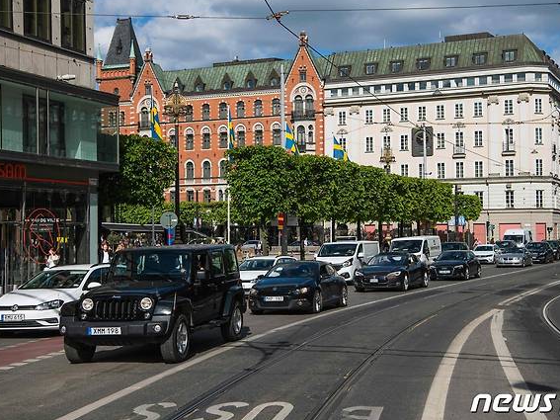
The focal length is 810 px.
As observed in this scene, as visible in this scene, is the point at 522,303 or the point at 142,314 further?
the point at 522,303

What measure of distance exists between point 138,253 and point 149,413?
5.28 m

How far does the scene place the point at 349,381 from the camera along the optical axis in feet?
34.5

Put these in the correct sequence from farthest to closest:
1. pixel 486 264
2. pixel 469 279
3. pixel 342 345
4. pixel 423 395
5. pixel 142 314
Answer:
1. pixel 486 264
2. pixel 469 279
3. pixel 342 345
4. pixel 142 314
5. pixel 423 395

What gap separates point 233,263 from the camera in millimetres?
15742

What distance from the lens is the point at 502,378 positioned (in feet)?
35.0

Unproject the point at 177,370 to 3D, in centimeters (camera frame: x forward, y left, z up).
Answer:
(1173, 150, -233)

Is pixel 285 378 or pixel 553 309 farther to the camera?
pixel 553 309

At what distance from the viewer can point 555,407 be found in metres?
8.89

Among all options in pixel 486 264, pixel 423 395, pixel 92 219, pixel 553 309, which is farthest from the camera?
pixel 486 264

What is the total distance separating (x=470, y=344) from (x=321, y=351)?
2.82 metres

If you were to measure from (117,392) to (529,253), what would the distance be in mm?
55097

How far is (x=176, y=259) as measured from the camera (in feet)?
44.1

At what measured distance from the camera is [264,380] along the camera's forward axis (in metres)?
10.7

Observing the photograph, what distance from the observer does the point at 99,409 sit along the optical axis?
893 cm

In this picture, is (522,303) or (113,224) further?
(113,224)

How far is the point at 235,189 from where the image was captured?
162 feet

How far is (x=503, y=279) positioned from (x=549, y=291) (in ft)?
29.9

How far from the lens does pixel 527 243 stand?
2607 inches

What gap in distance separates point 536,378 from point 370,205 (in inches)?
1850

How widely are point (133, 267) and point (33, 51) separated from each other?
19548mm

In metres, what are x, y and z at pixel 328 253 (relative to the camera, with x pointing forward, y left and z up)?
(36.12, -2.17, -1.95)

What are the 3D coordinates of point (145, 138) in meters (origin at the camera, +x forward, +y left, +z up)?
(35.61, 5.94, 3.14)
